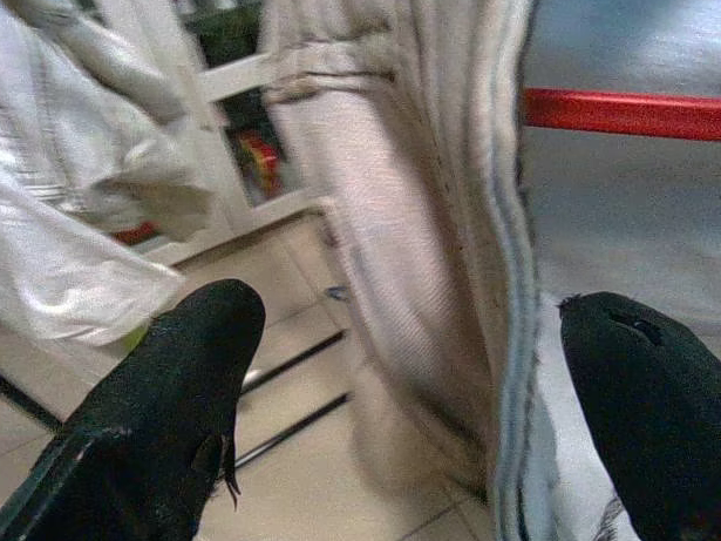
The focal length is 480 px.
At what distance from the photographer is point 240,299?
0.094 meters

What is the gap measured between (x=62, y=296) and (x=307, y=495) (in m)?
0.579

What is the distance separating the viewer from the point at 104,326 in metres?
0.413

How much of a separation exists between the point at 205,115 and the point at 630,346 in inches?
42.13

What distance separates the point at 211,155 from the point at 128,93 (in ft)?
2.171

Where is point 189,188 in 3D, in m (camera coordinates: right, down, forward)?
(-0.167, -0.080, 0.466)

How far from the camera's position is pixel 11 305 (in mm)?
409

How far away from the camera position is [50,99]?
32.2 cm

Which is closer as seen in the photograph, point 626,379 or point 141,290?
point 626,379

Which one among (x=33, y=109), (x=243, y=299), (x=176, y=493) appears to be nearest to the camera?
(x=176, y=493)

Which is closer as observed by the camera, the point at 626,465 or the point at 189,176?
the point at 626,465

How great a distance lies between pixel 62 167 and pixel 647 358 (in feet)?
1.273

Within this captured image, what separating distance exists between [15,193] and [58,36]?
113 mm

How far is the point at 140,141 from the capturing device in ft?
1.258

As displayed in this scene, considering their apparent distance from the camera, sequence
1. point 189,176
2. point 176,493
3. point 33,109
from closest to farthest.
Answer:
1. point 176,493
2. point 33,109
3. point 189,176

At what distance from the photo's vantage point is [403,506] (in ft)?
2.595

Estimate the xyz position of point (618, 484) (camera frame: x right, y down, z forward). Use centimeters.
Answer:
(4.4, 3.7, 8.1)

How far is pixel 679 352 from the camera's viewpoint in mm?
70

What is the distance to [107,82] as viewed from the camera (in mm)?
401

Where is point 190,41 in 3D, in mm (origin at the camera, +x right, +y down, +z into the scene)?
(-338, -454, 947)

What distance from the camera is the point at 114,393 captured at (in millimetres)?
63

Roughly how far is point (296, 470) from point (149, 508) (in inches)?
33.43

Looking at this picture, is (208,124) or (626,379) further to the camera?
(208,124)
